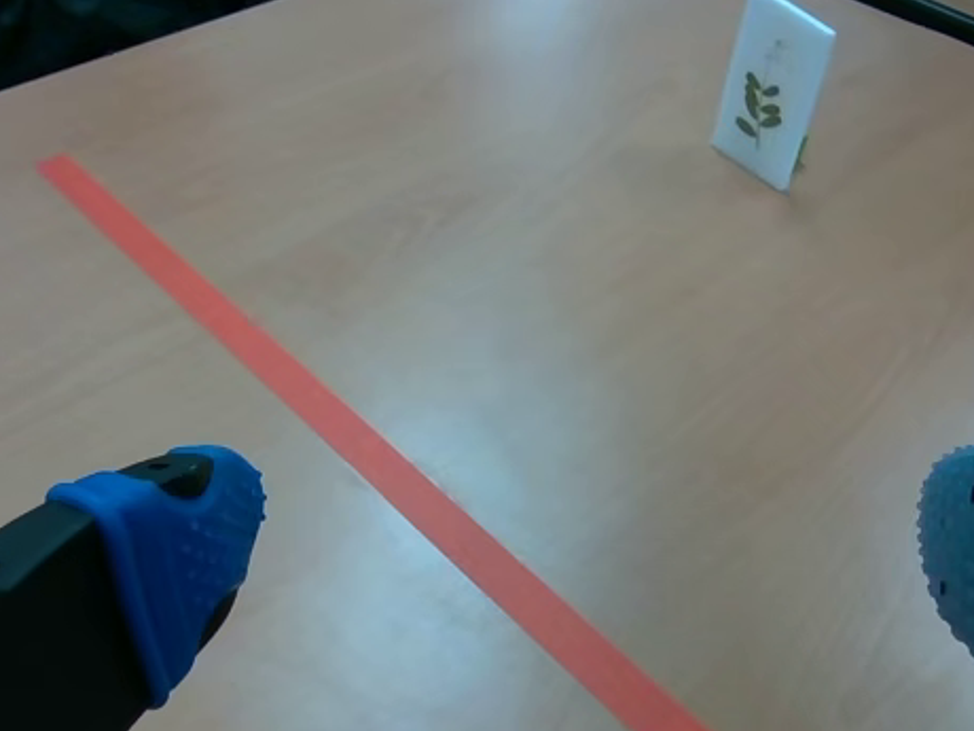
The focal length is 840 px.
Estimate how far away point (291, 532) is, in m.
0.334
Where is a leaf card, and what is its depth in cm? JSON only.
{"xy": [773, 58], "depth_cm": 45.8}
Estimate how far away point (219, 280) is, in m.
0.423
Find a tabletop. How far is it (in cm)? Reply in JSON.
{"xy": [477, 280], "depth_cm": 43.0}
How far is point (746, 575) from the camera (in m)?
0.331
